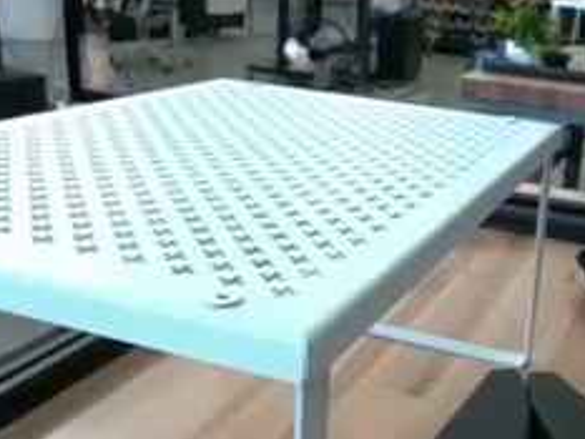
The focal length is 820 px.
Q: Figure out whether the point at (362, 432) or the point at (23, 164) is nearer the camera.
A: the point at (23, 164)
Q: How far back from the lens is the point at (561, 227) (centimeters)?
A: 74 centimeters
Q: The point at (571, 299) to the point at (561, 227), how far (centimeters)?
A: 16 centimeters
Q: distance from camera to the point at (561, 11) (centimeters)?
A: 213 centimeters
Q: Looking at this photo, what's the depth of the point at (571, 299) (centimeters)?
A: 60 centimeters
